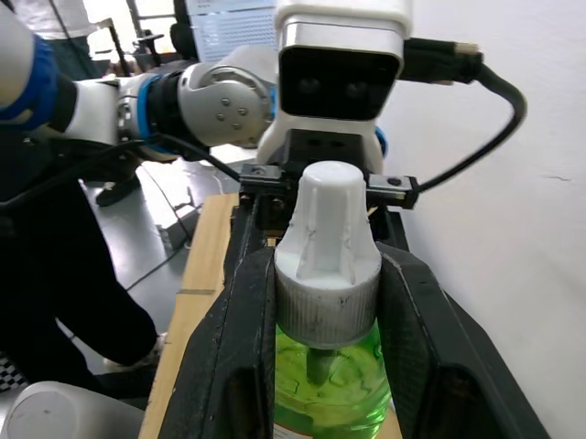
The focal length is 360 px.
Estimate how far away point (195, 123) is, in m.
0.249
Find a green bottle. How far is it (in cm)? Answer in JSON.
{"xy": [332, 392], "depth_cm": 9.8}
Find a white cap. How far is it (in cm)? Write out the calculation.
Pixel: (326, 255)
Edges: (328, 161), (328, 347)
Span in pixels = 347 − 161 = 186 px
Physical span ≈ 4.6 cm
Distance from the camera = focal length × physical span / span in pixels = 360 × 4.6 / 186 = 8.9 cm
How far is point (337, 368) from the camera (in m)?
0.096
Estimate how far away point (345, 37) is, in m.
0.110
